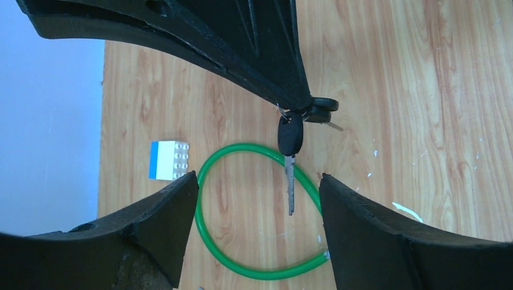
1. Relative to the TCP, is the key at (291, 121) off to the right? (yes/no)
Yes
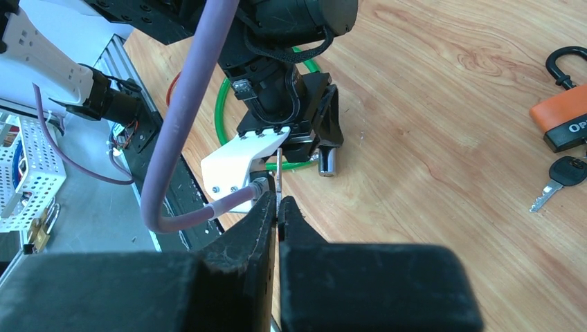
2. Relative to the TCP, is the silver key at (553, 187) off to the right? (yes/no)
Yes
